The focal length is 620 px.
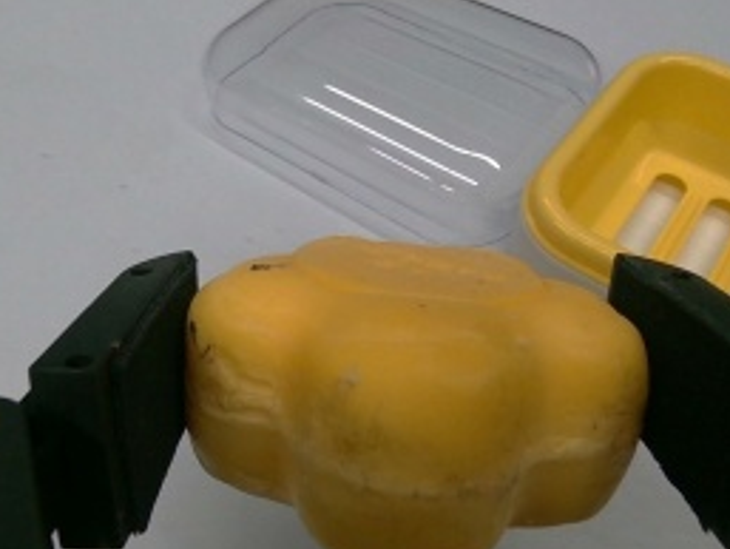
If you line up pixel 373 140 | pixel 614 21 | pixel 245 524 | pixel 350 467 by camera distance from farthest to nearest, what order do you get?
1. pixel 614 21
2. pixel 373 140
3. pixel 245 524
4. pixel 350 467

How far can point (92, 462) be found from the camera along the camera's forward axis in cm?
6.6

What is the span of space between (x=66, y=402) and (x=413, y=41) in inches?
9.04

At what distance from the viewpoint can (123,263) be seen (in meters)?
0.195

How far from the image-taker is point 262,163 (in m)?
0.219

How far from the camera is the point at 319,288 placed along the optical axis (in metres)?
0.080

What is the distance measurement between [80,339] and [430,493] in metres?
0.043

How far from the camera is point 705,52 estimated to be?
0.254m

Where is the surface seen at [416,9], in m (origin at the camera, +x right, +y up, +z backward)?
(0.022, 0.117, -0.272)

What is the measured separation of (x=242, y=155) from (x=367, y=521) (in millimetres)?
175

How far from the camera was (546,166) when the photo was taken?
6.64 inches

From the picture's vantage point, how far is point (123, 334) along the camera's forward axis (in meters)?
0.071

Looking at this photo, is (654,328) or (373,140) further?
(373,140)

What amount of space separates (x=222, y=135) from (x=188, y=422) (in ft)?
0.539

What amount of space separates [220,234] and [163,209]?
24mm

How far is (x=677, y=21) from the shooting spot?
0.265 metres

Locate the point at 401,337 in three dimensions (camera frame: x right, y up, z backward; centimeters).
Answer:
(0.4, -0.7, -7.0)

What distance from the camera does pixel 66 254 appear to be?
0.197 meters

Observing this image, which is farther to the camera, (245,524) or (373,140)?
(373,140)

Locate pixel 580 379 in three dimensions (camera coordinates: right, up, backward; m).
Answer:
(0.026, -0.013, -0.076)

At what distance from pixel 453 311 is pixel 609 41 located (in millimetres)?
228

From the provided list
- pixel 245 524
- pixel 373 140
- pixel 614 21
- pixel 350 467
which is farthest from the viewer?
pixel 614 21
